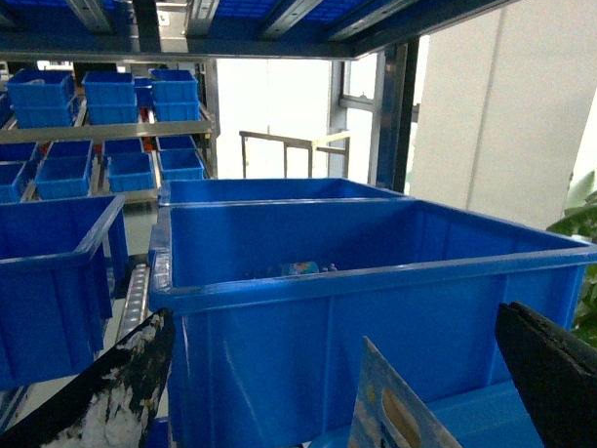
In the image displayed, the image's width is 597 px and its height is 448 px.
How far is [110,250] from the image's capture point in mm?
773

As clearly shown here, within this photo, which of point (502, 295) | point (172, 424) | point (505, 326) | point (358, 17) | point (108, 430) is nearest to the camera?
point (108, 430)

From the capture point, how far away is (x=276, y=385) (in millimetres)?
330

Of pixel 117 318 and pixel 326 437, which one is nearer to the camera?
pixel 326 437

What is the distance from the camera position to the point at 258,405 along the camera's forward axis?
330 mm

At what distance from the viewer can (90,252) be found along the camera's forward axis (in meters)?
0.49

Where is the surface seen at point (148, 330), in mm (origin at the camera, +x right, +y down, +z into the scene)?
(-33, 23, 86)

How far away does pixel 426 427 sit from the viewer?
213mm

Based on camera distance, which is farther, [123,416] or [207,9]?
[207,9]

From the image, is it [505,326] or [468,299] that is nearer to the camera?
[505,326]

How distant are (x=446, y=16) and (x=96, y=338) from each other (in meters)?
0.71

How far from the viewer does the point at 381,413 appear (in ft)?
0.86

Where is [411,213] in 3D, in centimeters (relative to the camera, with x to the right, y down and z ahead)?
(21.1, -2.0, 73.2)

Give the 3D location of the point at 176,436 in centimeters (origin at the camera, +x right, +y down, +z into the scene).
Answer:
(-10.4, 18.1, 33.1)

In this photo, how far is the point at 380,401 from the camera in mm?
264

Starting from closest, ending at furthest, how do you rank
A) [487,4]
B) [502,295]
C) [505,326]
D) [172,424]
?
[505,326], [172,424], [502,295], [487,4]

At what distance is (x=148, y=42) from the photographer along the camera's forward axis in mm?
753

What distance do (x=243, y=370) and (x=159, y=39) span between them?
0.68 m

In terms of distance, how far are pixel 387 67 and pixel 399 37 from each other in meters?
0.09

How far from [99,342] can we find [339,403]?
366mm

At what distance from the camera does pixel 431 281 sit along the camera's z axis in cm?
35.2

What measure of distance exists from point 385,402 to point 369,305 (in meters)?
0.10

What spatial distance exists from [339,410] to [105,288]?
43.4 cm
